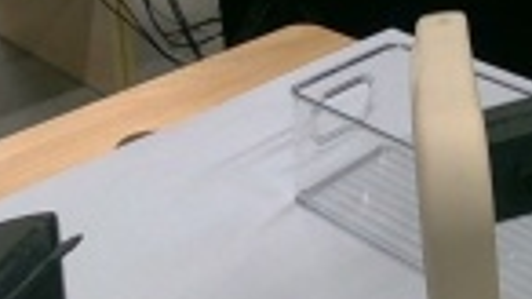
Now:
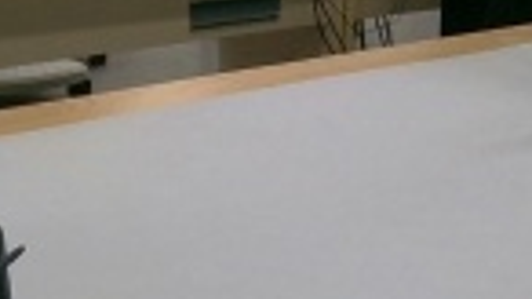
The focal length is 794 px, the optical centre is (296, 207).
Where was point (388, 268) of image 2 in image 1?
out of view
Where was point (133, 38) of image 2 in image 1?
out of view
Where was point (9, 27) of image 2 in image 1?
out of view
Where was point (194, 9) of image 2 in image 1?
out of view
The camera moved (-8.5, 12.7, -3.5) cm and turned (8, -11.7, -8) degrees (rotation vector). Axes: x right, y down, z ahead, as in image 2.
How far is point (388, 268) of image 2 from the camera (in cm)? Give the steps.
Match in image 1: out of view, so can't triangulate
Depth by eye ≈ 32.5 cm
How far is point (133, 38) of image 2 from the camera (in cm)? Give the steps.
Match in image 1: out of view, so can't triangulate
Depth by eye ≈ 155.9 cm
